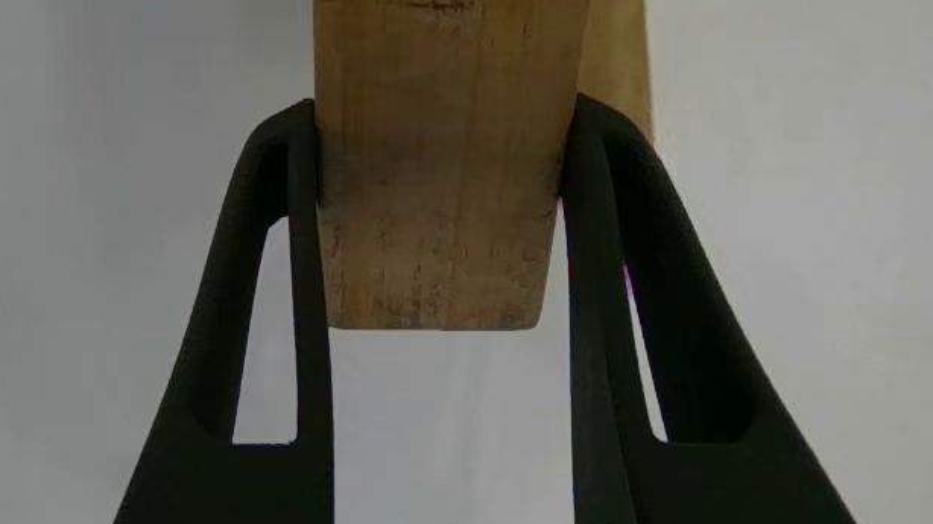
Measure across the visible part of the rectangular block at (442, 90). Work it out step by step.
Physical size: about 3.2 cm
Edge pixels: (315, 90), (575, 90)
Size in pixels = 575 - 315 = 260 px
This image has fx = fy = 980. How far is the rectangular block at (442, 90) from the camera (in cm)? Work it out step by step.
Depth = focal length * physical size / size in pixels = 980 * 3.2 / 260 = 12.1 cm
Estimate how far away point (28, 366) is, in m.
0.241
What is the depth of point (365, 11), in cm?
11.6
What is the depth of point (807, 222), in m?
0.242
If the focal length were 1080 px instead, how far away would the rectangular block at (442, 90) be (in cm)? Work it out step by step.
Depth = focal length * physical size / size in pixels = 1080 * 3.2 / 260 = 13.3 cm
